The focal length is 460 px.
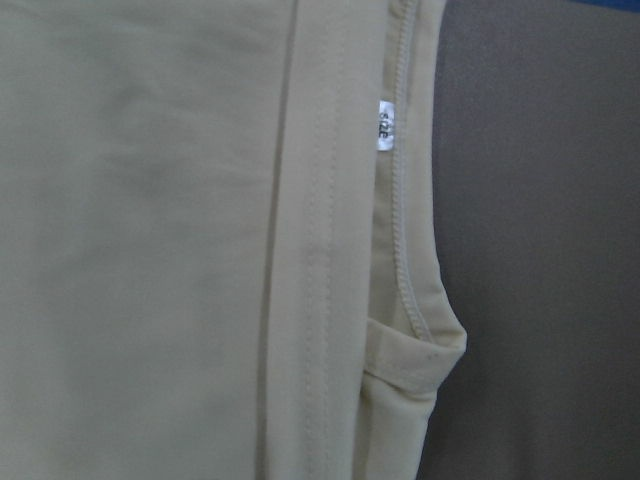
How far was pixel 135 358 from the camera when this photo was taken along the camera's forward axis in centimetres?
16.0

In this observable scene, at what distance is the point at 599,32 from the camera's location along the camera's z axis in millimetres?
193

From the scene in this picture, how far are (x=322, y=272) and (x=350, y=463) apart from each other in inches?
2.62

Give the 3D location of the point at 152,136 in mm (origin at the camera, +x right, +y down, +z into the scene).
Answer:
(-61, -37, 167)

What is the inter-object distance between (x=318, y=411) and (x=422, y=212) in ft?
0.264

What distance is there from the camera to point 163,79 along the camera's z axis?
0.559 feet

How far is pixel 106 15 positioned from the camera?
173mm

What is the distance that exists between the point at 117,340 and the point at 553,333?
0.525ft

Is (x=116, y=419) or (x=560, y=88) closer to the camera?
(x=116, y=419)

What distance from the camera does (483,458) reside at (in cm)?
16.8

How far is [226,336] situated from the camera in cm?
16.3

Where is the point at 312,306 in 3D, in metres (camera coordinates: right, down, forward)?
(-0.003, 0.024, 0.163)

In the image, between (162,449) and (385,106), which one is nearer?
(162,449)

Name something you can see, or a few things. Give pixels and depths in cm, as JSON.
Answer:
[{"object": "small white neck label", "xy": [384, 126], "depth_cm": 17.8}]

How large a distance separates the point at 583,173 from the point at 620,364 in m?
0.076

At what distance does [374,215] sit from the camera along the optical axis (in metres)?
0.172

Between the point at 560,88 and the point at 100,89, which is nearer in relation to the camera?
the point at 100,89

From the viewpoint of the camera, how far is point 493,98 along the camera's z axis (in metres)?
0.186
